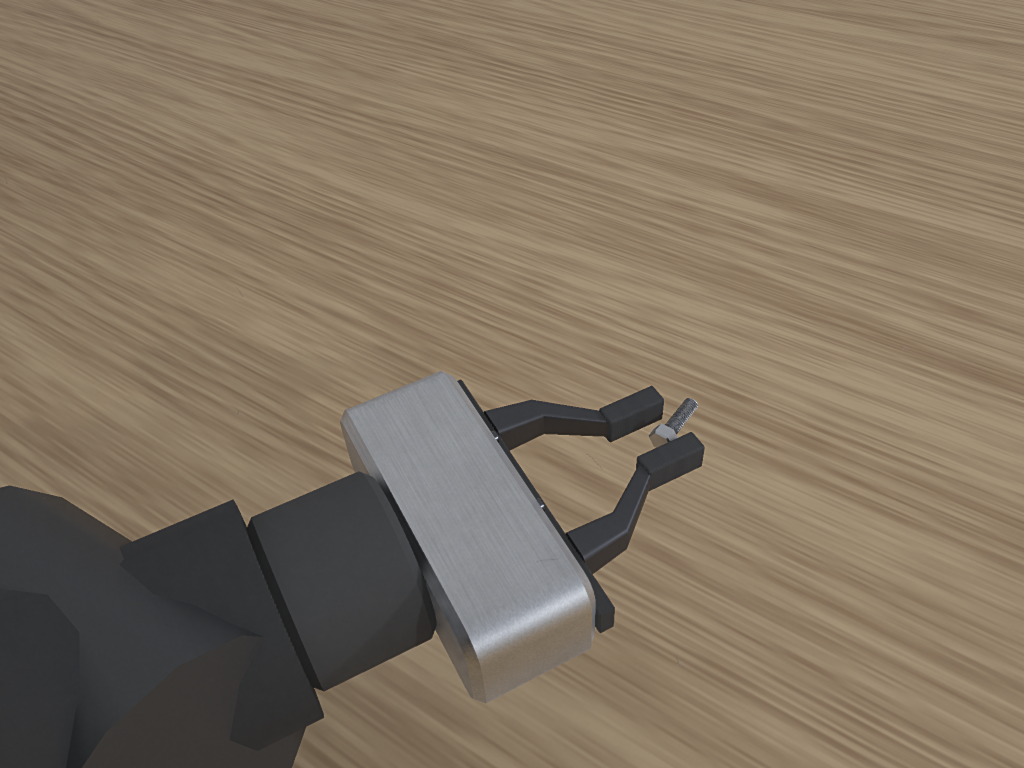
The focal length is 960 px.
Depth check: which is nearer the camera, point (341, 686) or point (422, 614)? Between point (341, 686) and point (422, 614), the one more in the foreground is point (422, 614).
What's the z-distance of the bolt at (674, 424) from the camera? The z-distance from the camera to the bolt at (674, 424) is 36.4cm.
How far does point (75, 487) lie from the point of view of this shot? Measured from the camera, point (75, 487) is 48.1cm away.
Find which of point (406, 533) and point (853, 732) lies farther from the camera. Between point (406, 533) and point (853, 732), the more distant from the lens is point (853, 732).
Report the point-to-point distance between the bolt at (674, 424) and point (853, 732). Between the bolt at (674, 424) and point (853, 732), the distance is 13.9cm.
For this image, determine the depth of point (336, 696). From the viewpoint of this photo, point (336, 696) is 38.6cm away.
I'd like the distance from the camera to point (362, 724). The camera is separated from point (362, 724) by 37.6cm.
